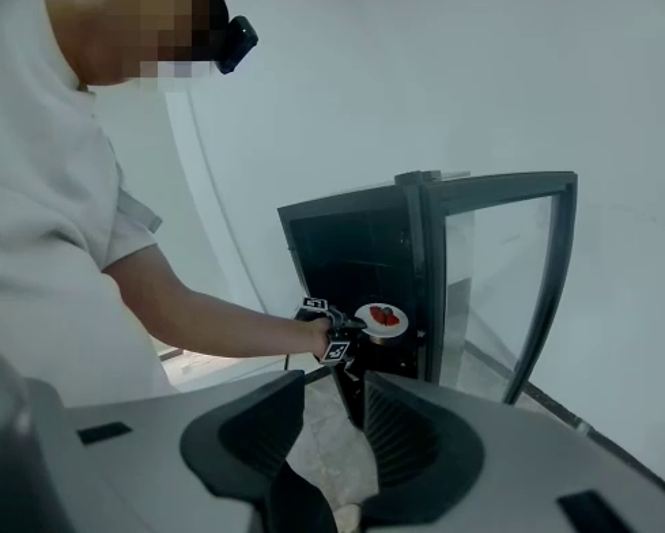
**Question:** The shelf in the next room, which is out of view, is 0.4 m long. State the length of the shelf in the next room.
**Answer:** The shelf in the next room is 0.4 m long.

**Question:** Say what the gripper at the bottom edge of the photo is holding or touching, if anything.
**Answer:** The gripper's jaws are open and aren't holding anything.

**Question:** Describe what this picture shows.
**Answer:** A person in a white shirt reaches with a marker-covered hand-held device towards a white plate of red items at an open dark cabinet, seen from above a gripper's open jaws.

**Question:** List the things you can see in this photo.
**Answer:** In view are a person in a white shirt, a dark cabinet with an open glass door, a white plate with red items on it, a hand-held device with square black-and-white markers, and the dark jaws of a gripper.

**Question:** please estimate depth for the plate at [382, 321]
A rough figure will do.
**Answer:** 566 millimeters.

